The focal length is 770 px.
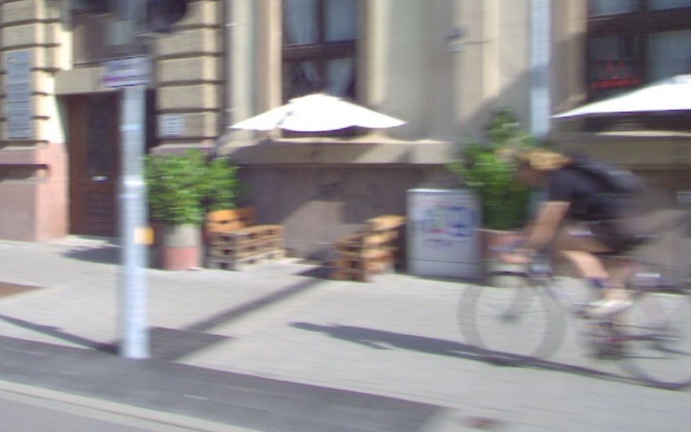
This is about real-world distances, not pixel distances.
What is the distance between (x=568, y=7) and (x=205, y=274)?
5.38 metres

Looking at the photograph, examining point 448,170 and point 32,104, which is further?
point 32,104

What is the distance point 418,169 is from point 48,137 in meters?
6.68

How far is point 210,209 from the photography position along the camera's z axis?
1004 cm

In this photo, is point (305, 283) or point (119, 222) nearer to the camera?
point (305, 283)

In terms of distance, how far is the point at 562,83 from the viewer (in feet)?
31.6

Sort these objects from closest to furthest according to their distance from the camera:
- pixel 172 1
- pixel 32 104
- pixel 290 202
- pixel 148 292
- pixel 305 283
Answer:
pixel 172 1 < pixel 148 292 < pixel 305 283 < pixel 290 202 < pixel 32 104

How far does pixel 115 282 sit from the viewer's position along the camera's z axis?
9.22 m

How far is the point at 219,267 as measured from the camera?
33.4 feet

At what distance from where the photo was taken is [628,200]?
553 cm

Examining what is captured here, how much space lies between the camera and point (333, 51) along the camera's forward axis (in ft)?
35.9

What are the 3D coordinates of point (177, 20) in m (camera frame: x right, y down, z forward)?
(-1.30, -1.45, 5.74)

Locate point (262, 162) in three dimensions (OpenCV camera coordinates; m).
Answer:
(-1.22, -0.74, 11.14)

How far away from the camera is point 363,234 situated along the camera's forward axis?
424 inches

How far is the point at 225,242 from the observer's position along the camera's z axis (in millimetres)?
10092

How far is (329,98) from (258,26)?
5.45ft

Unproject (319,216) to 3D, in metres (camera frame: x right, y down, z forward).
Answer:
(-0.39, 0.01, 11.00)

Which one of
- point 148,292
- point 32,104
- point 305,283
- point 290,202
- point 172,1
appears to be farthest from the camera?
point 32,104

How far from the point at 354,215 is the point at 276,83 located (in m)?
2.20

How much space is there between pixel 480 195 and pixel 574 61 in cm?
192

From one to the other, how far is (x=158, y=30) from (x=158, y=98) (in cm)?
1061

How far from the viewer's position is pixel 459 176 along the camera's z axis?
10.1 m

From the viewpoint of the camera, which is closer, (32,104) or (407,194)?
(407,194)
